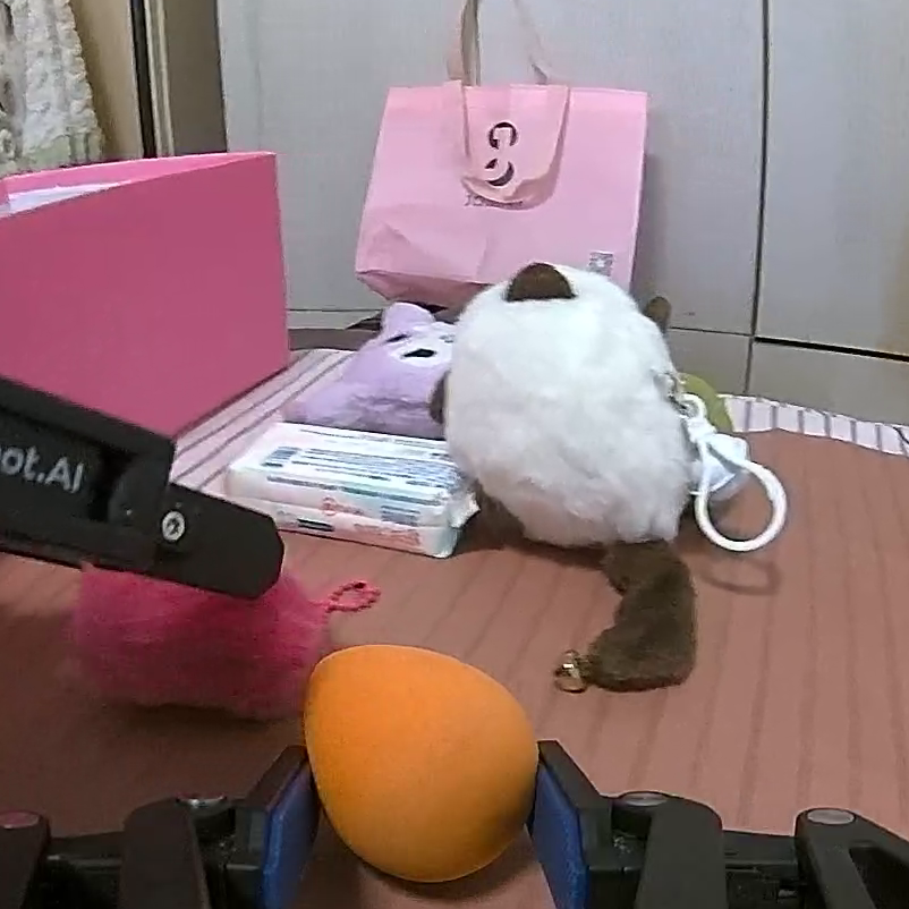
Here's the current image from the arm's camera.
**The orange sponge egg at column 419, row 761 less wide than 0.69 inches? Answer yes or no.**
No.

